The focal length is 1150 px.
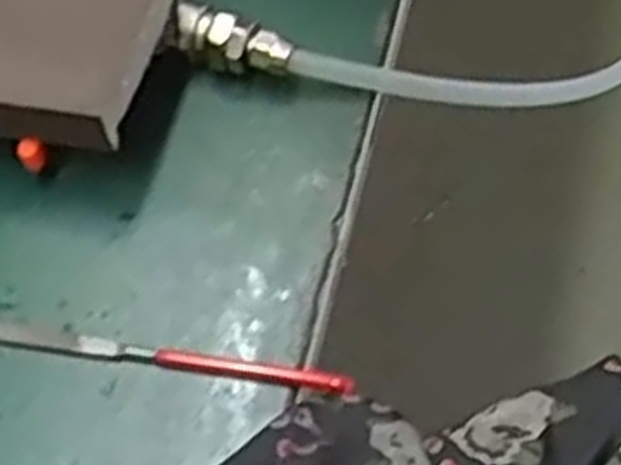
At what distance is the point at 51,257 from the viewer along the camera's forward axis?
0.402 metres

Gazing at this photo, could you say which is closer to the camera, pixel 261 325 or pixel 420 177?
pixel 261 325

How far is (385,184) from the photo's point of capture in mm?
1267

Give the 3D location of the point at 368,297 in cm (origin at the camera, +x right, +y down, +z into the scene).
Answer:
(6.7, 7.5, 132.6)

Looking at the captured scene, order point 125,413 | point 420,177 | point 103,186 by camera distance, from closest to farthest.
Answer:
point 125,413, point 103,186, point 420,177

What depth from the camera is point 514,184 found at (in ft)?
4.022

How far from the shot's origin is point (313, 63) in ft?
1.370

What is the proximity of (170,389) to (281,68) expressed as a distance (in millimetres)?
121

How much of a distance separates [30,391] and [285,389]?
0.083 m

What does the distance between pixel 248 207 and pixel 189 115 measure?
4.5 cm

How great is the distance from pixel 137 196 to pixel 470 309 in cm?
94.8

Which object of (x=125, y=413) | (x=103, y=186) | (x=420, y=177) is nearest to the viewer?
(x=125, y=413)

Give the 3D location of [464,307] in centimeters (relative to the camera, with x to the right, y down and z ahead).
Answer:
(17.7, 8.7, 132.0)

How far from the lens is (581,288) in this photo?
4.229ft

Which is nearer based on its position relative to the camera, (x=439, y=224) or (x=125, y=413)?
(x=125, y=413)

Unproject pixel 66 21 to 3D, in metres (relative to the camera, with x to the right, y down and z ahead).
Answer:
(-0.082, -0.071, 0.393)

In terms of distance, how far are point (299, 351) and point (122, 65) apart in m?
0.111

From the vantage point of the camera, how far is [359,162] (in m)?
0.418

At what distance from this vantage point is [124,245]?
0.403 meters

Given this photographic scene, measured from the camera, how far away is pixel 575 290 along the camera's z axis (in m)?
1.290

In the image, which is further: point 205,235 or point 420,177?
point 420,177

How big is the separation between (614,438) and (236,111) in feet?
0.601

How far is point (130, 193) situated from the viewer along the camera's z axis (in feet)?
1.353
